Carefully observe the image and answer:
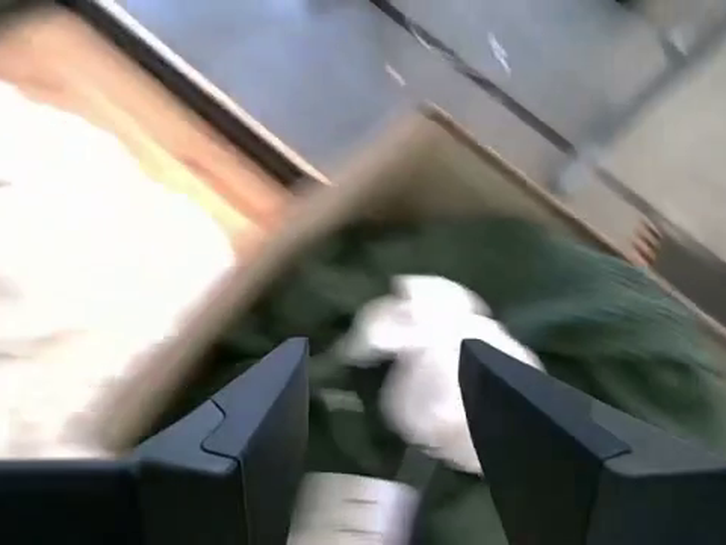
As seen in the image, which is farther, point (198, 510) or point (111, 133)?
point (111, 133)

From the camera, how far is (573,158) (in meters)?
1.879

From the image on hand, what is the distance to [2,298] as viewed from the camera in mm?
326

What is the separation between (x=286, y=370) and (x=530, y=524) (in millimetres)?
46

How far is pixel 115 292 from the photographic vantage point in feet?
1.207

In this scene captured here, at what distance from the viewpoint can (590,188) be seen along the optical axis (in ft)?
6.308

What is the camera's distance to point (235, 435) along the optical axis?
62 millimetres

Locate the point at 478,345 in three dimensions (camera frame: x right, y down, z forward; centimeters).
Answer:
(2.4, 1.5, 10.3)

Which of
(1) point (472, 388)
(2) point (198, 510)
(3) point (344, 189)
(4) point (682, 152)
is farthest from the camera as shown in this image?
(4) point (682, 152)

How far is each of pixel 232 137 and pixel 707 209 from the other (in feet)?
7.269

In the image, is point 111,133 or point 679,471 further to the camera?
point 111,133

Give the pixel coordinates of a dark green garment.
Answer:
(575, 303)

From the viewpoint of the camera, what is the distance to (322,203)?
0.900 ft

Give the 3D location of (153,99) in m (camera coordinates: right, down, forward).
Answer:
(-0.222, -0.182, 0.503)

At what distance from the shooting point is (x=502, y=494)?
86 mm

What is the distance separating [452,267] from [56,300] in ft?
0.908

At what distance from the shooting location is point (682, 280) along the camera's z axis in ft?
6.067

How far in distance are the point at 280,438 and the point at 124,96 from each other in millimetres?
522
